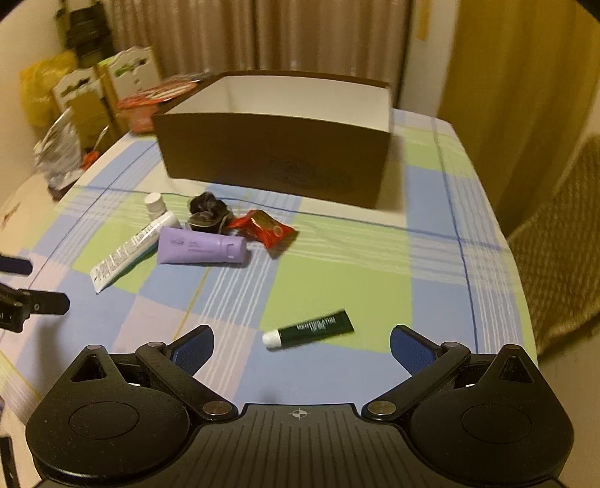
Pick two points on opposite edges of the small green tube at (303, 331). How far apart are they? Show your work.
Real size: about 8.3 cm
Edge pixels: (263, 342), (350, 320)
Size in the image = sqrt((350 - 263)^2 + (342 - 320)^2) = 90 px
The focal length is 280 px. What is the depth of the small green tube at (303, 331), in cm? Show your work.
Distance = focal length * real size / size in the image = 280 * 8.3 / 90 = 25.8 cm
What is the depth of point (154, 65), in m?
1.014
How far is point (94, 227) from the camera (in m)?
0.349
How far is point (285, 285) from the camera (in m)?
0.289
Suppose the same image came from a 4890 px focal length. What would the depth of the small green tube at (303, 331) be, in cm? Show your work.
Distance = focal length * real size / size in the image = 4890 * 8.3 / 90 = 451.0 cm
